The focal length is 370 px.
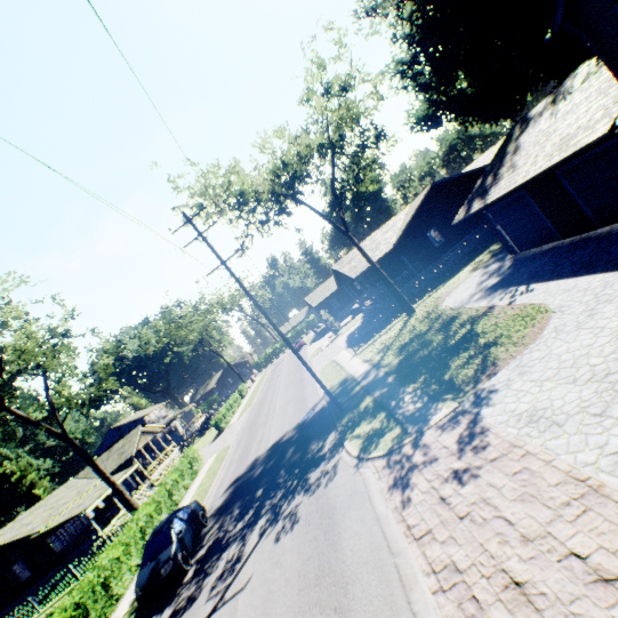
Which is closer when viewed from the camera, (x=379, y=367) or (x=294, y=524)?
(x=294, y=524)

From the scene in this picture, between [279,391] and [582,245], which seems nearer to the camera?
[582,245]

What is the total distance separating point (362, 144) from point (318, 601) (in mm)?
22188

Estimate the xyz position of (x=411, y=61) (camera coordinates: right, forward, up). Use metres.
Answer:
(10.24, 37.08, 24.69)

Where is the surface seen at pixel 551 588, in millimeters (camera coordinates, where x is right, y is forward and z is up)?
(3177, 4727, -3673)

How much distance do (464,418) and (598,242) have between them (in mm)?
9670

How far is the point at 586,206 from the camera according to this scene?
15.0 m

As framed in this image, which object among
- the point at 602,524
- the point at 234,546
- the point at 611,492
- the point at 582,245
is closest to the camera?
the point at 602,524

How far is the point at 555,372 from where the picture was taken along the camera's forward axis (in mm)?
8792

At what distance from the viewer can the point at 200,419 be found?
7140 centimetres

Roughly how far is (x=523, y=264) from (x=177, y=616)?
19969 mm

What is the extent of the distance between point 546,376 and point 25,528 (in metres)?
42.5

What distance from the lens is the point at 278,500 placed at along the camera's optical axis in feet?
44.5

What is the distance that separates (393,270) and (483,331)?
97.4 ft

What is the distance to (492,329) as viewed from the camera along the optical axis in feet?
44.4

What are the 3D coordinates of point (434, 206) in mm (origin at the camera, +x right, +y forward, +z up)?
(11303, 33190, 9245)

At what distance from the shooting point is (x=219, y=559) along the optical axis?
1264cm

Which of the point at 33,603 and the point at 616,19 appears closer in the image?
the point at 616,19

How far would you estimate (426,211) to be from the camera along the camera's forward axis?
33.1 m

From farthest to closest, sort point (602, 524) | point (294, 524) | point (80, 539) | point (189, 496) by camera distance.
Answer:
point (80, 539), point (189, 496), point (294, 524), point (602, 524)

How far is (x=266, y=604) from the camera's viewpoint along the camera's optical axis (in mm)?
8596

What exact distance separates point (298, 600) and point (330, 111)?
2760 centimetres

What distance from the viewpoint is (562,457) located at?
21.4 ft
